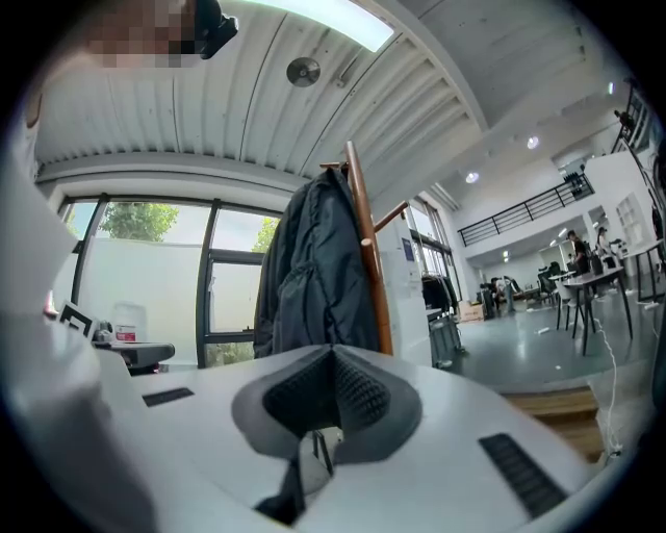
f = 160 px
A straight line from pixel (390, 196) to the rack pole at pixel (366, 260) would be 2.31 meters long.
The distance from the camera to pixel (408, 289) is 1.89 meters.
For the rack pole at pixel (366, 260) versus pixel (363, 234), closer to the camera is the rack pole at pixel (366, 260).
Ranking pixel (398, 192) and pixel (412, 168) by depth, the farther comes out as pixel (398, 192).
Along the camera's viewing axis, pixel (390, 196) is 2.16 meters out.
